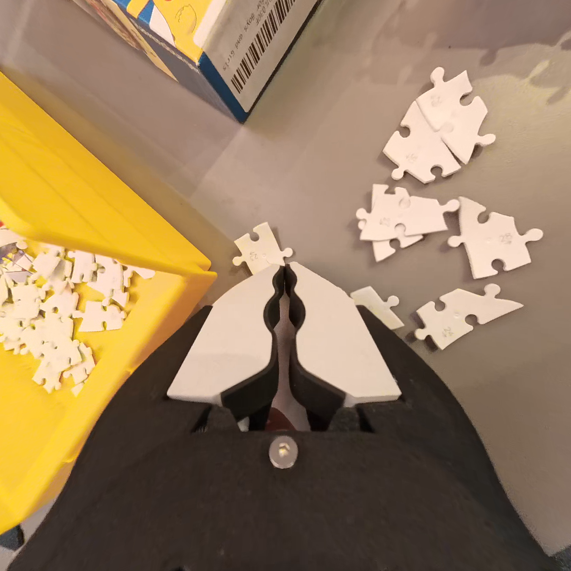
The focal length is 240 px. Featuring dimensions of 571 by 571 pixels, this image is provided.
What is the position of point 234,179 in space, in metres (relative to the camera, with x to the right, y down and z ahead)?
(-0.032, -0.067, 0.151)

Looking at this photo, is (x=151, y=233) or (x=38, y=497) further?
(x=38, y=497)

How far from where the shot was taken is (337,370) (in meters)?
0.070

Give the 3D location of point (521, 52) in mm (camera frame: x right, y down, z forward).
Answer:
(108, -107, 110)

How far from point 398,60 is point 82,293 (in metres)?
0.256

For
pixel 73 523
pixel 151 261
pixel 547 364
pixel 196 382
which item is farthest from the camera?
pixel 547 364

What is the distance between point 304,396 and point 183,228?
0.139 metres

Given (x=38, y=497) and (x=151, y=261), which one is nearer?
(x=151, y=261)

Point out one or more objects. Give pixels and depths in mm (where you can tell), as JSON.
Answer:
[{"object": "grey counter", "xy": [309, 154], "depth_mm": 138}, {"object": "yellow plastic bin", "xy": [102, 197]}, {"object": "blue cardboard puzzle box", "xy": [197, 46], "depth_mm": 99}]

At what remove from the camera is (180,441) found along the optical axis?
0.167 ft

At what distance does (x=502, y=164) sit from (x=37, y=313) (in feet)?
1.058

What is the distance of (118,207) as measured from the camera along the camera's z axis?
11.6cm

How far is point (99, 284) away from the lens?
0.574 feet

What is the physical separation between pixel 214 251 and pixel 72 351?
142mm

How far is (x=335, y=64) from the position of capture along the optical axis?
131mm

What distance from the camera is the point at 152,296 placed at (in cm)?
11.2

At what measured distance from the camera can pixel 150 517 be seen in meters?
0.041

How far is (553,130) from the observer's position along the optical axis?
0.358ft
